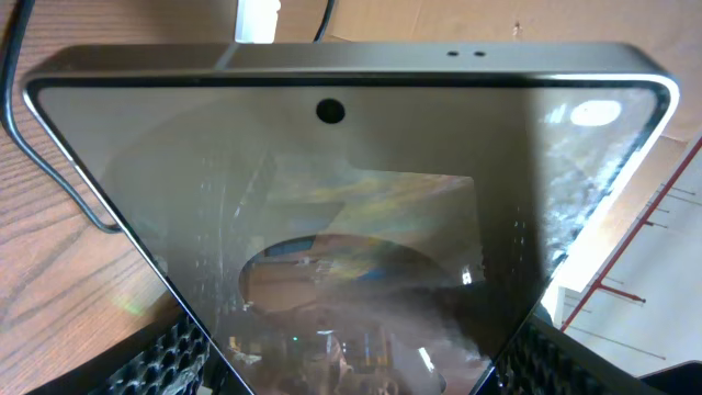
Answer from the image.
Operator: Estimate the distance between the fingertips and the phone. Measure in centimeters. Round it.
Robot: 5cm
